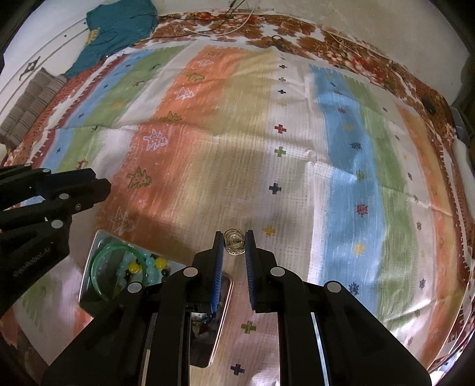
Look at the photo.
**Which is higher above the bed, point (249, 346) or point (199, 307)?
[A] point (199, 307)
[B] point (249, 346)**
[A] point (199, 307)

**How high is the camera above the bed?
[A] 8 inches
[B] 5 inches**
[A] 8 inches

